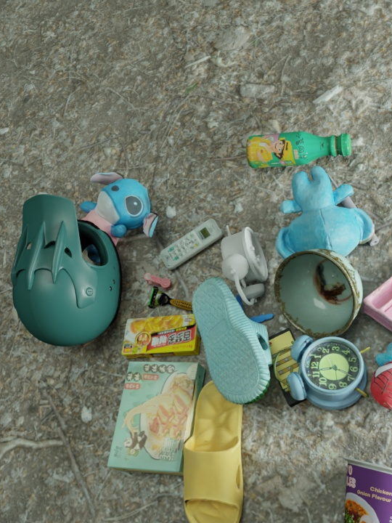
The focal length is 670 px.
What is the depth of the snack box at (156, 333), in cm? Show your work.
Edges: (122, 343), (199, 339)
Physical size across the view ≈ 14.7 cm
Size in the image = √((199 − 122)² + (343 − 339)²) = 77 px
Depth = focal length × physical size / size in the image = 670 × 14.7 / 77 = 127.9 cm
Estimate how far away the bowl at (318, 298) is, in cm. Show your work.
Edges: (274, 293), (362, 293)
Physical size across the view ≈ 15.3 cm
Size in the image = 362 − 274 = 88 px
Depth = focal length × physical size / size in the image = 670 × 15.3 / 88 = 116.5 cm
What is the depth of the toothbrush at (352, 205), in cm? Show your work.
Edges: (330, 180), (378, 242)
Physical size across the view ≈ 15.1 cm
Size in the image = √((378 − 330)² + (242 − 180)²) = 78 px
Depth = focal length × physical size / size in the image = 670 × 15.1 / 78 = 129.7 cm
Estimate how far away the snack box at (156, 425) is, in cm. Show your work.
Edges: (170, 362), (146, 472)
Physical size across the view ≈ 20.1 cm
Size in the image = √((170 − 146)² + (472 − 362)²) = 113 px
Depth = focal length × physical size / size in the image = 670 × 20.1 / 113 = 119.2 cm
